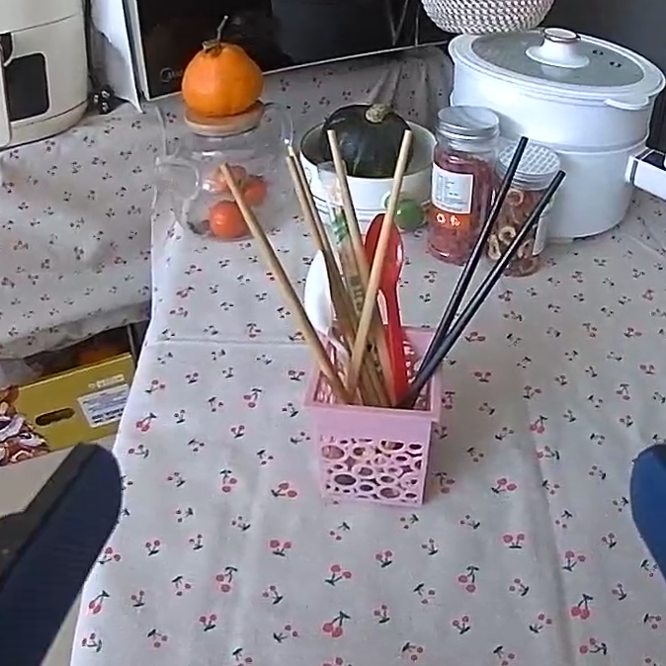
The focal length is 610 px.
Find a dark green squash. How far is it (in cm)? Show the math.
Pixel: (370, 135)
Endpoints: (335, 140), (402, 140)
Apparent size = 402 - 335 = 67 px
Real size ~ 6.9 cm
Distance from the camera = focal length * real size / apparent size = 610 * 6.9 / 67 = 62.8 cm
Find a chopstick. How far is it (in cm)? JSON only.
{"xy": [337, 394], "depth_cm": 36.1}
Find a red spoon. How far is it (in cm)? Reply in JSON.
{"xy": [391, 265], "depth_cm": 37.8}
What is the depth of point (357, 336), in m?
0.365
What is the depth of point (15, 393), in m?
0.672
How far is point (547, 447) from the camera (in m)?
0.422
